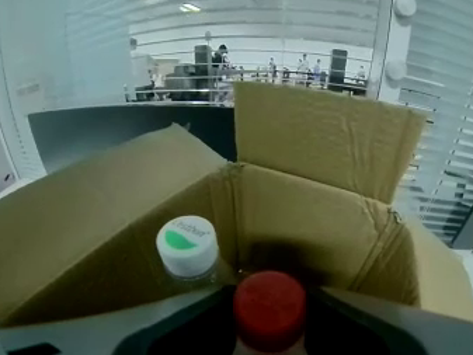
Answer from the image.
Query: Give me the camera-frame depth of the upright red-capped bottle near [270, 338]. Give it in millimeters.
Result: 82 millimeters
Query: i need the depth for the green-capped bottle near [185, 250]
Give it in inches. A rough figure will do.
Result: 4 inches
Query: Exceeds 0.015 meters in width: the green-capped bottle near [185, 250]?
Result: yes
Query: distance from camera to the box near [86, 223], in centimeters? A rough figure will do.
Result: 13 centimeters
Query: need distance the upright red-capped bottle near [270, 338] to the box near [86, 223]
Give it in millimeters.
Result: 147 millimeters
